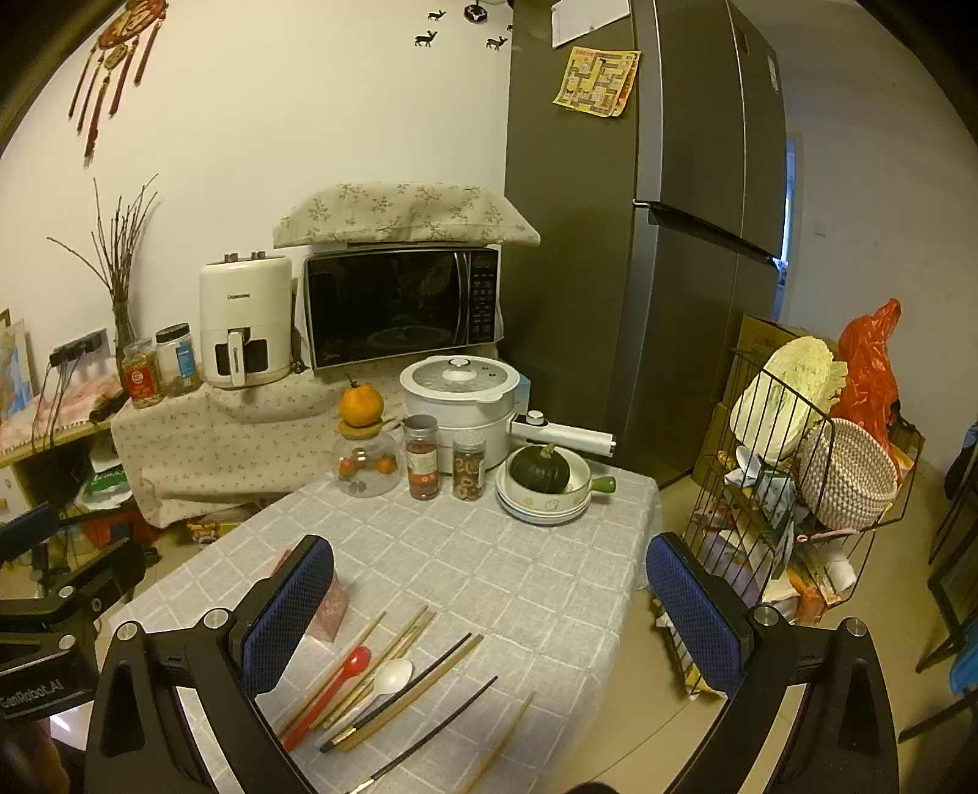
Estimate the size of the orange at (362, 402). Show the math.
True size ≈ 7.7 cm
Edges: (354, 427), (368, 385)
Apparent size = sqrt((368 - 354)^2 + (427 - 385)^2) = 44 px
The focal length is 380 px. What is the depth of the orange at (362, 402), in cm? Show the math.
Depth = focal length * true size / apparent size = 380 * 7.7 / 44 = 66.5 cm
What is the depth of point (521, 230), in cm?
77.6
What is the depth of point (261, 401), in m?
0.746
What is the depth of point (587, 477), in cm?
63.0
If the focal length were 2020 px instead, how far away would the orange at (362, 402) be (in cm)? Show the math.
Depth = focal length * true size / apparent size = 2020 * 7.7 / 44 = 353.5 cm
